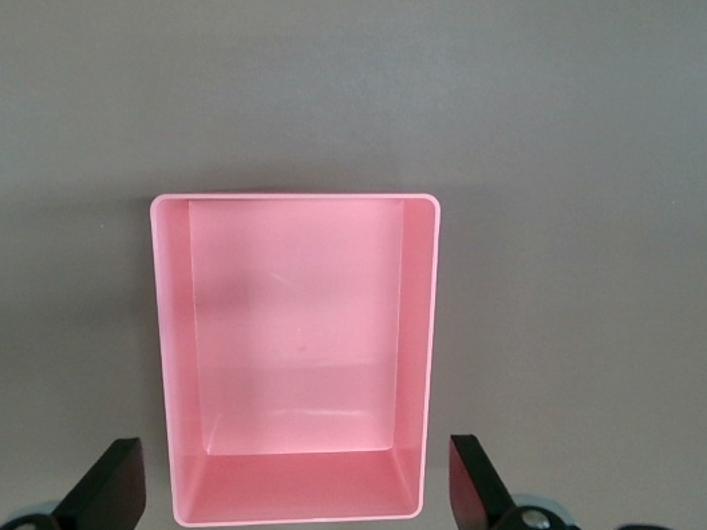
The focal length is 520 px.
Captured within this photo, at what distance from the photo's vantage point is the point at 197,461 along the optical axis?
565mm

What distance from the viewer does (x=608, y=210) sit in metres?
0.56

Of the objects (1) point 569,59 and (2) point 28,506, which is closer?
(1) point 569,59

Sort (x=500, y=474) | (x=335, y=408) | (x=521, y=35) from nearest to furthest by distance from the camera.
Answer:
(x=521, y=35)
(x=335, y=408)
(x=500, y=474)

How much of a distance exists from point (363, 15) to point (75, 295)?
40.3 cm

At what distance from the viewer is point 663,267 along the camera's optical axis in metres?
0.58

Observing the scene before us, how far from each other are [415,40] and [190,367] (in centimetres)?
39.9

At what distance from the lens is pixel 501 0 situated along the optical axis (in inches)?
19.39

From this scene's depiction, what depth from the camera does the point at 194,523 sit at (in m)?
0.50

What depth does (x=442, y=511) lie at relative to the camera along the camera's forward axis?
64.2 cm

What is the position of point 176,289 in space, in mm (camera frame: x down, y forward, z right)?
(24, 488, -169)

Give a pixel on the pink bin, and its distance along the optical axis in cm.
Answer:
[297, 356], 57.1 cm

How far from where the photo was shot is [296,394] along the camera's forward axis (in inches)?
22.94

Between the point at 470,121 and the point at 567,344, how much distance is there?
0.28 metres

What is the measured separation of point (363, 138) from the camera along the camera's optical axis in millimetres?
513

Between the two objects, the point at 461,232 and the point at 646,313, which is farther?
the point at 646,313

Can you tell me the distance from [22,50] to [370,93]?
328mm

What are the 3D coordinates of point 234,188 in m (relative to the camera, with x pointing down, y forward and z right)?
(-0.077, 0.514, -0.119)
